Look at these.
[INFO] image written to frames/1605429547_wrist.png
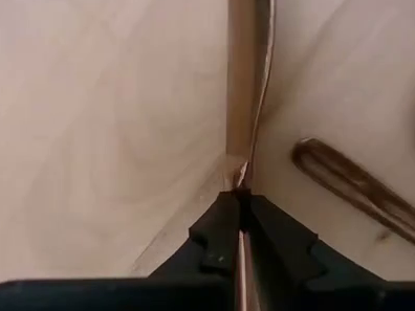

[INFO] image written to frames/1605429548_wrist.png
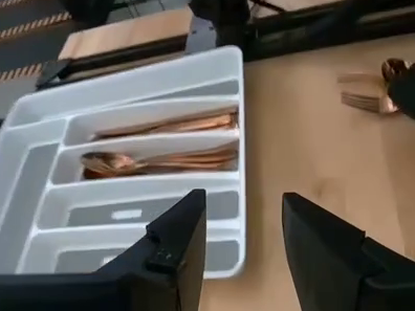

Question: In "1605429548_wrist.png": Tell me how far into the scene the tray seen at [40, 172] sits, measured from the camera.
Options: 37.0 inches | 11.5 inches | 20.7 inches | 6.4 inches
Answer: 20.7 inches

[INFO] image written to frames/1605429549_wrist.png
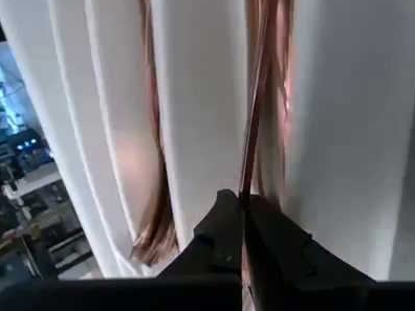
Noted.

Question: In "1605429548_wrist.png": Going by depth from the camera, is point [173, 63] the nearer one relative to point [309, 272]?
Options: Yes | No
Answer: No

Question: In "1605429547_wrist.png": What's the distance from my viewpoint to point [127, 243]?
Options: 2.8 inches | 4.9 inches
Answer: 4.9 inches

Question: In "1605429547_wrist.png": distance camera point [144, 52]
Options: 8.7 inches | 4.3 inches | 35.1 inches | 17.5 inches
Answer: 4.3 inches

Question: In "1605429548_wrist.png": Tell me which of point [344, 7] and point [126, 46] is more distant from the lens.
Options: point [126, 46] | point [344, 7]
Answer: point [126, 46]

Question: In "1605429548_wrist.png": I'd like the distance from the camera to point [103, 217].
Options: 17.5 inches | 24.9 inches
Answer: 17.5 inches

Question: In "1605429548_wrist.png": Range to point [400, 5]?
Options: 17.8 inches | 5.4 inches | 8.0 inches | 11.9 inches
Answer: 17.8 inches

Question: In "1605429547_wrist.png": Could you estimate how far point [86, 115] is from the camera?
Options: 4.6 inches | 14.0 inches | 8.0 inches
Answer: 4.6 inches

